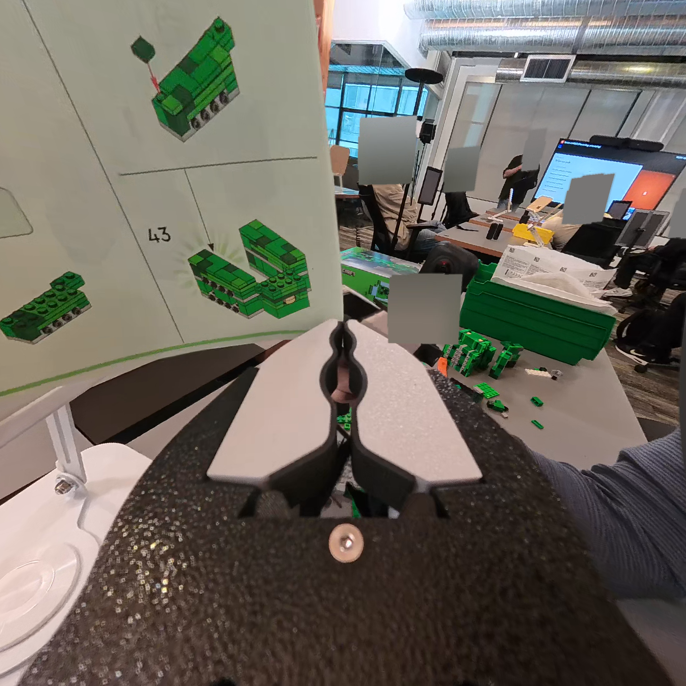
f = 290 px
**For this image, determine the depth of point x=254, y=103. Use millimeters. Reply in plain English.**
The z-distance from the camera to point x=254, y=103 is 96 millimeters.

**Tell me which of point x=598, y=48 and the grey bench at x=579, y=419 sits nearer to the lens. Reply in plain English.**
In the comparison between point x=598, y=48 and the grey bench at x=579, y=419, the closer to the camera is the grey bench at x=579, y=419.

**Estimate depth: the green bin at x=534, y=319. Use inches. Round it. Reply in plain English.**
Measured from the camera, the green bin at x=534, y=319 is 25 inches away.

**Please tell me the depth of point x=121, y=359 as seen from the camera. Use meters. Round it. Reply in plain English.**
The z-distance from the camera to point x=121, y=359 is 0.14 meters.

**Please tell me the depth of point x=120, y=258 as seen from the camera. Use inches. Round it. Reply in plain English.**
Point x=120, y=258 is at a depth of 5 inches.

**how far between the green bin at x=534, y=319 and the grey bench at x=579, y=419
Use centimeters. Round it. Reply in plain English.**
The grey bench at x=579, y=419 lies at a distance from the green bin at x=534, y=319 of about 23 centimeters.

